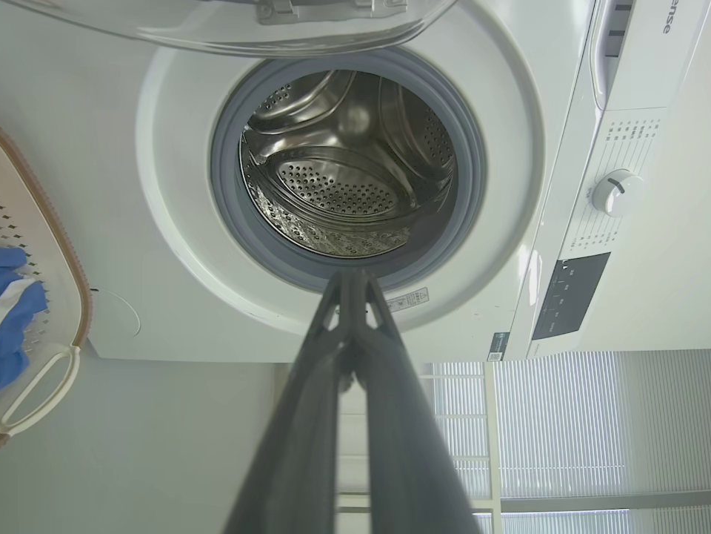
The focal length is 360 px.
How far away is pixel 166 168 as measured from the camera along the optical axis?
0.457m

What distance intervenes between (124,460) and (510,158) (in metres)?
0.913

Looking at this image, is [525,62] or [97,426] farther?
[97,426]

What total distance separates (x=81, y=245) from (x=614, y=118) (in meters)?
0.706

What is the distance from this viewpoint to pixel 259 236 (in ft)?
1.718

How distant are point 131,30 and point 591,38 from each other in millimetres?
467

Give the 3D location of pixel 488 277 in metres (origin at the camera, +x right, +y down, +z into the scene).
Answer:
(0.190, 0.016, 0.518)

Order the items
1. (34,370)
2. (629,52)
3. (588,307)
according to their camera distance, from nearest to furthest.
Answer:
(629,52), (34,370), (588,307)

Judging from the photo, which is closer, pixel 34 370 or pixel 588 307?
pixel 34 370

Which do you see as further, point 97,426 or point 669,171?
point 97,426

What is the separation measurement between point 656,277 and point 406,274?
0.402 metres

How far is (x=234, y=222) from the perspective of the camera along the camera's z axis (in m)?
0.501

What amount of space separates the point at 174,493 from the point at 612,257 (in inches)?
43.83

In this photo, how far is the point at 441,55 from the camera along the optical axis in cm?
37.8

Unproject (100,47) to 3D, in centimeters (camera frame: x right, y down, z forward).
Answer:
(-26.6, -22.9, 36.7)

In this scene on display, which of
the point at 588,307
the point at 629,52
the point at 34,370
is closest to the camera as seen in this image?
the point at 629,52

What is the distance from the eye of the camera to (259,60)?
0.388 m

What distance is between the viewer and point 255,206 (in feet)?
1.722

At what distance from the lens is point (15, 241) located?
1.406ft

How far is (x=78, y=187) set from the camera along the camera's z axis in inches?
18.12

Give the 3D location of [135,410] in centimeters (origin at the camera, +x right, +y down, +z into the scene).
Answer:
(-47.9, 31.2, 79.9)

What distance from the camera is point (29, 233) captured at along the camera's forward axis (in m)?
0.426

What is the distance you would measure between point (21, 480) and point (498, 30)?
86.5 centimetres
